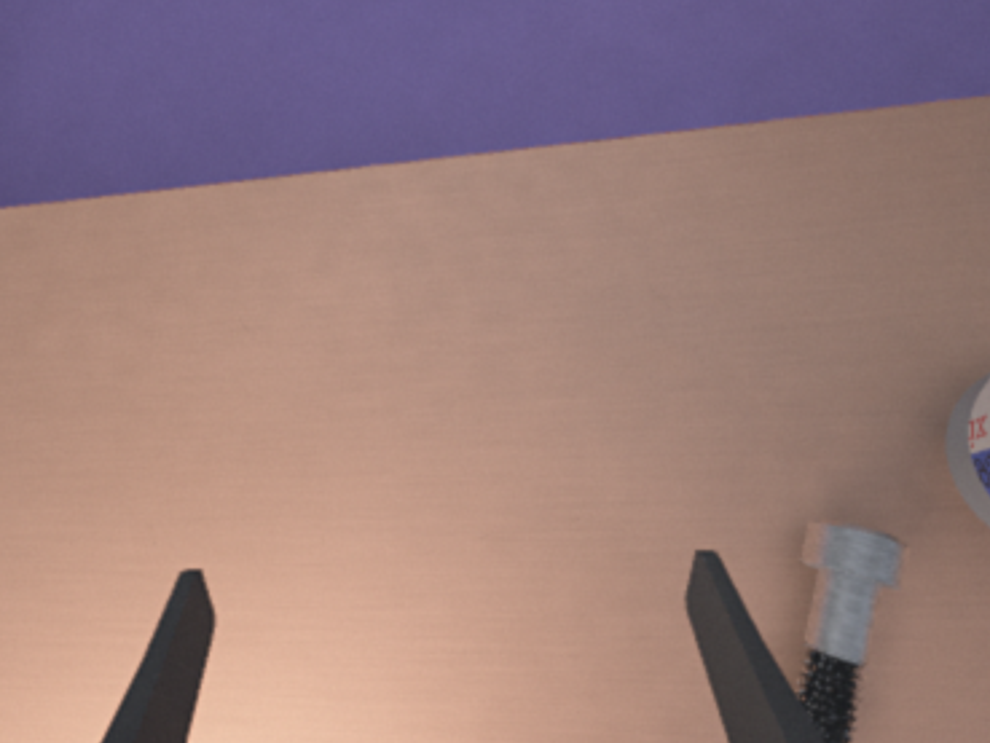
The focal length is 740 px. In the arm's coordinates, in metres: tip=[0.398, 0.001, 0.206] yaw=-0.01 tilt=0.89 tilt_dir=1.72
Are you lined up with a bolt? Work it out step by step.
Bolt: pixel (843, 620)
Where the gripper would land if it went straight down: (524, 572)
Offset right in the image ≈ 0.085 m
Offset up in the image ≈ -0.014 m
Image right, in the arm's axes = (cos(yaw), sin(yaw)) = (cos(-0.01), sin(-0.01)) = (1.000, -0.010)
Image up, in the arm's axes = (-sin(yaw), cos(yaw)) = (0.010, 1.000)
Move = offset right * image right + offset up * image up = 0.085 * (1.000, -0.010) + (-0.014) * (0.010, 1.000) = (0.085, -0.015) m
Goal = tip + move = (0.398, 0.001) + (0.085, -0.015) = (0.483, -0.014) m
Length of the move = sqrt(0.085^2 + (-0.015)^2) = 0.086 m
Lined up (within 0.02 m)? 0.086 >= 0.02, so no
